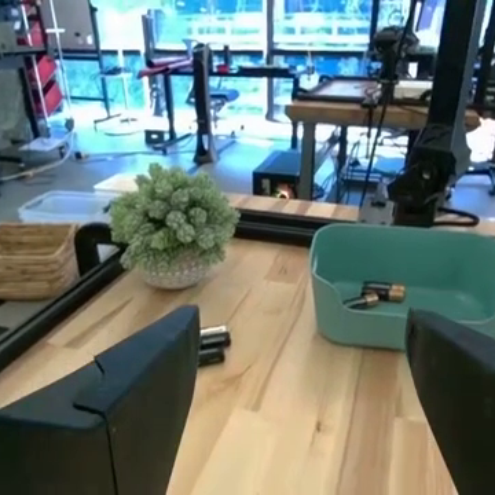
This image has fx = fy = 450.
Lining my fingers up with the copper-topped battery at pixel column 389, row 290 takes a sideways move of 132mm to the right.
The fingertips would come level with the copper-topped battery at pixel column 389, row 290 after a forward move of 378mm.
